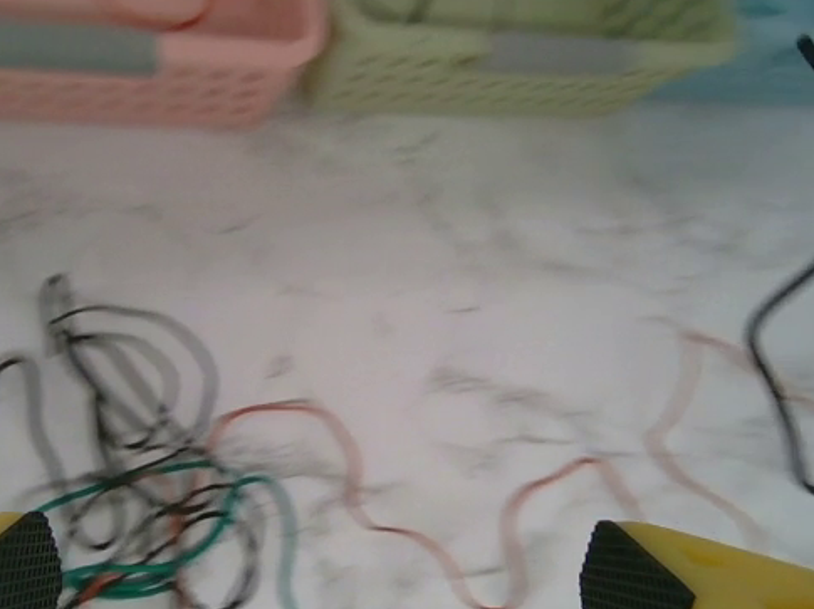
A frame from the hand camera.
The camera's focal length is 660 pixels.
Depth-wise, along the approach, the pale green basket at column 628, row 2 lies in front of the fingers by 356 millimetres.
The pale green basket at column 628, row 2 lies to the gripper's right.
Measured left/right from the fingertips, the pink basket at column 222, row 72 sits 43 millimetres to the left.
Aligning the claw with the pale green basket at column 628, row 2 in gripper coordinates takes 172 millimetres to the right and 65 millimetres up.
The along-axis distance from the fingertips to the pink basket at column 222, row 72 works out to 218 millimetres.
